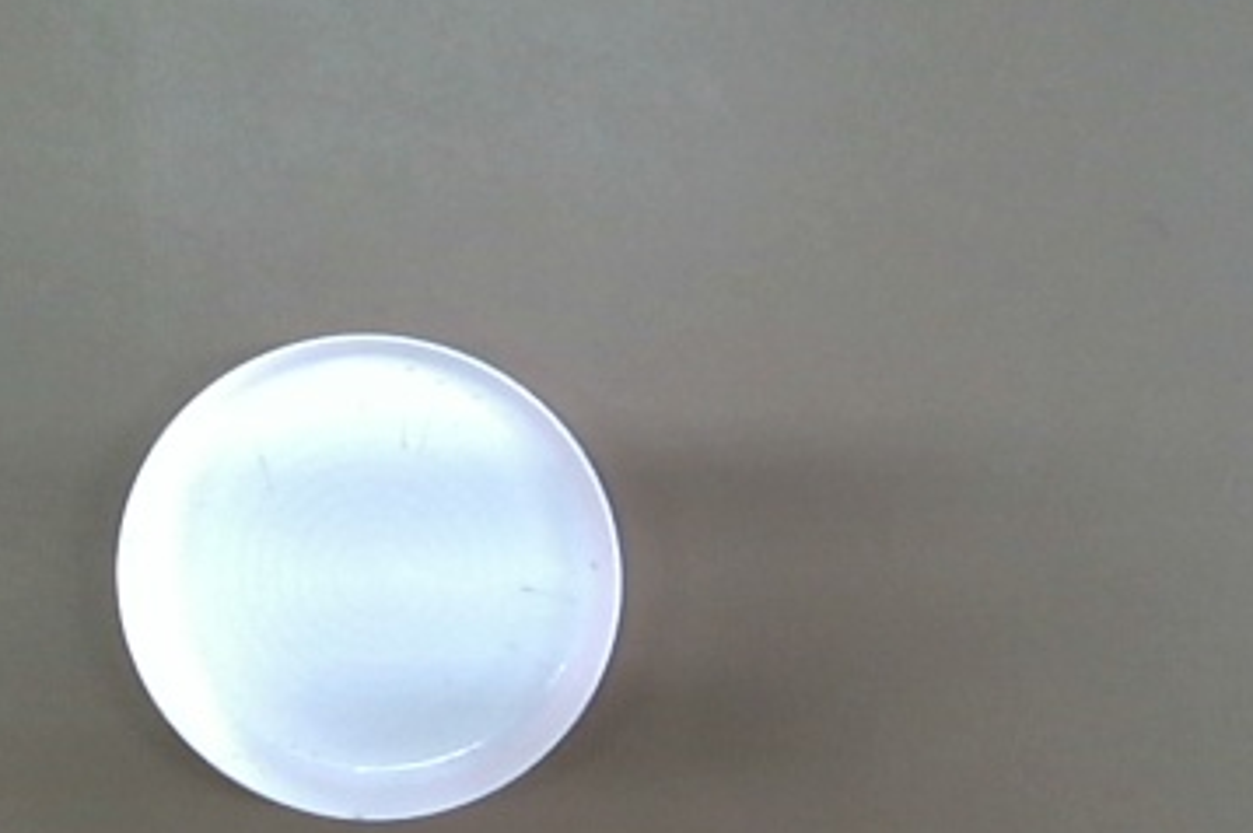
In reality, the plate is 18.7 centimeters wide.
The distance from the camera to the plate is 51.4 centimeters.
